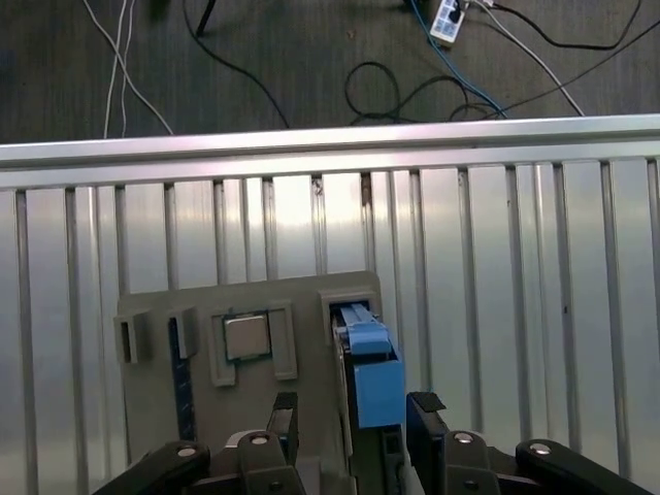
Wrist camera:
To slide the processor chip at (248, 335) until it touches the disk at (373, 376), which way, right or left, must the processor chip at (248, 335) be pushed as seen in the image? Right
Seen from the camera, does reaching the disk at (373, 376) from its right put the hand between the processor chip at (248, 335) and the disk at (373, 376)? No
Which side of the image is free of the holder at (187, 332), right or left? Right
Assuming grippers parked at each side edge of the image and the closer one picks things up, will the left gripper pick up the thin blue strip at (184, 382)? Yes
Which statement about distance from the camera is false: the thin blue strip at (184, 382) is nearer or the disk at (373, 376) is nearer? The thin blue strip is nearer
